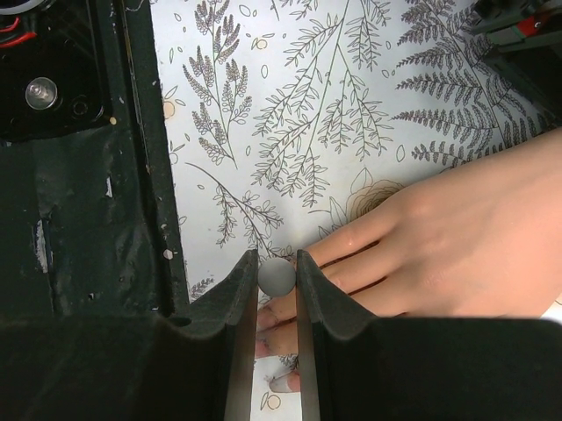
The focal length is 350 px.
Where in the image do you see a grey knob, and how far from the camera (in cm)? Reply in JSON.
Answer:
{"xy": [277, 276], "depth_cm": 12.8}

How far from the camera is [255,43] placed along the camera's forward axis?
0.199 m

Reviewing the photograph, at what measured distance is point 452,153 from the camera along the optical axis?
0.186 m

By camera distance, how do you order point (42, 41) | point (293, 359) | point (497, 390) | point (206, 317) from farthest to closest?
point (42, 41) > point (293, 359) > point (206, 317) > point (497, 390)

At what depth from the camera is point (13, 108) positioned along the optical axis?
205 millimetres

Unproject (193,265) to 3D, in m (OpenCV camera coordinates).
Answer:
(-0.049, 0.028, 0.192)

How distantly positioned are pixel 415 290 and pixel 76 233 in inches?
7.40

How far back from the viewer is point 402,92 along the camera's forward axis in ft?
0.625

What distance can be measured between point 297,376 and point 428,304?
7.6 centimetres

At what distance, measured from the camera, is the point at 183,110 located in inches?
7.83

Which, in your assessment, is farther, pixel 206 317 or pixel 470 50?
pixel 470 50

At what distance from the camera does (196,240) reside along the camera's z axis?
0.193 metres

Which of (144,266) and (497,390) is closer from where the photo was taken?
(497,390)

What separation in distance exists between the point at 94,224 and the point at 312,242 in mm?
128

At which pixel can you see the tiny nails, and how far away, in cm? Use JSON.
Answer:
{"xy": [283, 383], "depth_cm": 18.2}

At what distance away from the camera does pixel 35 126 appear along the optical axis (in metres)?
0.204

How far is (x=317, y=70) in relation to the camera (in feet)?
0.639

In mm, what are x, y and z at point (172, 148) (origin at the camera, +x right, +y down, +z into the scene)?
(-62, -38, 197)

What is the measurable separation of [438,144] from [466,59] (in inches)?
2.00
